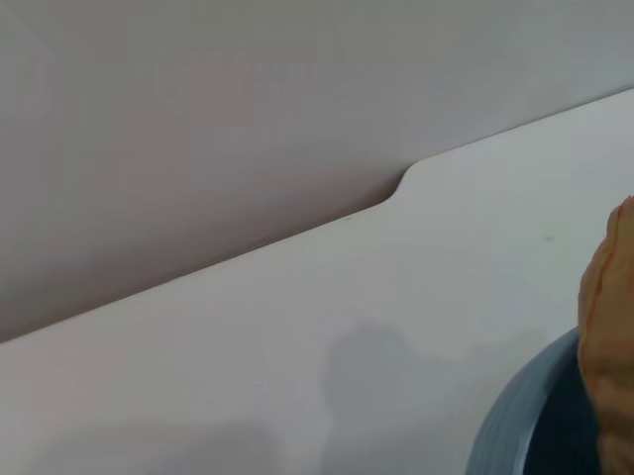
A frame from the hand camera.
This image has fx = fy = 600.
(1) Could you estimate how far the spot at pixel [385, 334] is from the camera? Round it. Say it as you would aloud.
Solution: Thirty-three centimetres.
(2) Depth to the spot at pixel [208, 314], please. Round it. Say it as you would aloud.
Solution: Thirty-two centimetres.
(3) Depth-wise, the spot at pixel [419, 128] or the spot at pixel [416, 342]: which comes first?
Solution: The spot at pixel [416, 342].
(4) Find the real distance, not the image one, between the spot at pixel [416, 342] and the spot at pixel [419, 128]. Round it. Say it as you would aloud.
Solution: Fifteen centimetres.
